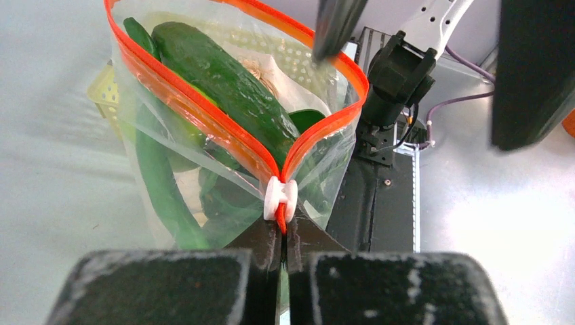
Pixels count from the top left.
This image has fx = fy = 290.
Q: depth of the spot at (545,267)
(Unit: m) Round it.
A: 0.41m
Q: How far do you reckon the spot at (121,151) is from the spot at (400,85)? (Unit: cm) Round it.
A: 39cm
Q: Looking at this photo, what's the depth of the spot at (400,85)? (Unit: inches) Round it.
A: 16in
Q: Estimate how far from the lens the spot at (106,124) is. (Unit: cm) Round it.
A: 41cm
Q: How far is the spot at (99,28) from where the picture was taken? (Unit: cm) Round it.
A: 53cm
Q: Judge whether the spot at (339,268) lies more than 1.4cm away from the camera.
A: yes
